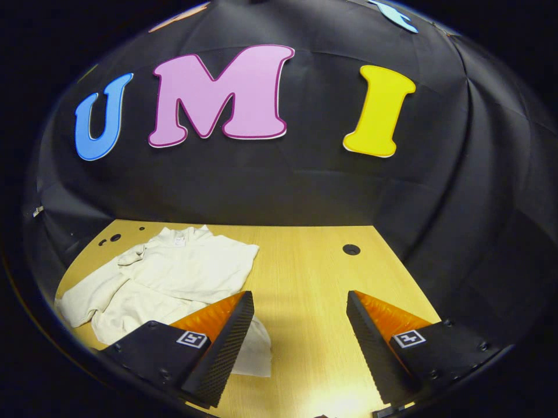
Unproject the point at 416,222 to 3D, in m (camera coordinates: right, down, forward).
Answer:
(0.539, 0.058, 0.588)

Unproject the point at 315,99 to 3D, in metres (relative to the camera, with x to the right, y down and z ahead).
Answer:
(0.083, -0.310, 0.382)

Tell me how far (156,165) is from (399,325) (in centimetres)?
60.8

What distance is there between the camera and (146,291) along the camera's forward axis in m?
0.326

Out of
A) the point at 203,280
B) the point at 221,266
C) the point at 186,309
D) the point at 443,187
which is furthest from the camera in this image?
the point at 443,187

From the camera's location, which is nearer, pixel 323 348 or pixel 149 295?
pixel 323 348

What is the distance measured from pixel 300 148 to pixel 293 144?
24mm

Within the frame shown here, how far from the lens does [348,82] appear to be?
13.81 inches

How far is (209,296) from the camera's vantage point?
330mm

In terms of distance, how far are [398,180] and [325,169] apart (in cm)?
27.2

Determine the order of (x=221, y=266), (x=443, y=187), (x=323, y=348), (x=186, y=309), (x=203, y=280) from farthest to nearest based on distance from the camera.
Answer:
(x=443, y=187)
(x=221, y=266)
(x=203, y=280)
(x=186, y=309)
(x=323, y=348)

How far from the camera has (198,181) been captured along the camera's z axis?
1.643 ft

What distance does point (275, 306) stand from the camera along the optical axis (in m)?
0.342

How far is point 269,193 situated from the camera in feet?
1.795

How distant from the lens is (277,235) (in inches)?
23.27

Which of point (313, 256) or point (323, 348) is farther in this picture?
point (313, 256)

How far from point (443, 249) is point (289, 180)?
66.1 cm

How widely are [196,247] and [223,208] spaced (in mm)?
165

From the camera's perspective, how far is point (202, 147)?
43.3cm

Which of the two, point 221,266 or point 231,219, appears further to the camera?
point 231,219

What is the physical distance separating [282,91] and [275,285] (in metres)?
0.525

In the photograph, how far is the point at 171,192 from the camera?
51.8 cm

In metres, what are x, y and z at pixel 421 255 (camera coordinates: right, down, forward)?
(0.582, 0.216, 0.577)
